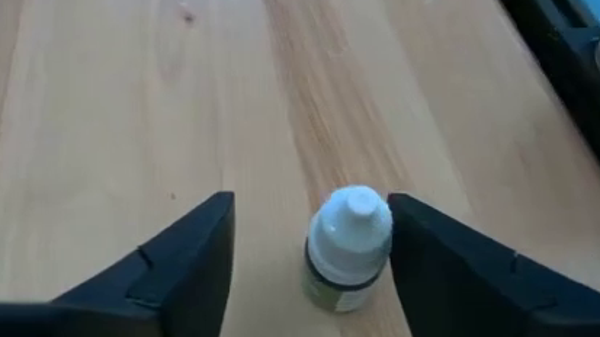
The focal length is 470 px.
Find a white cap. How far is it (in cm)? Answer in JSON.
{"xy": [374, 225], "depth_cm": 8.9}
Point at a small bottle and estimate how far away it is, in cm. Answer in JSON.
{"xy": [349, 250], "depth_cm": 9.2}
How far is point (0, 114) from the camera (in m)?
0.16
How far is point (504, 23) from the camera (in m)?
0.18
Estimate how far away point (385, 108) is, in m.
0.16
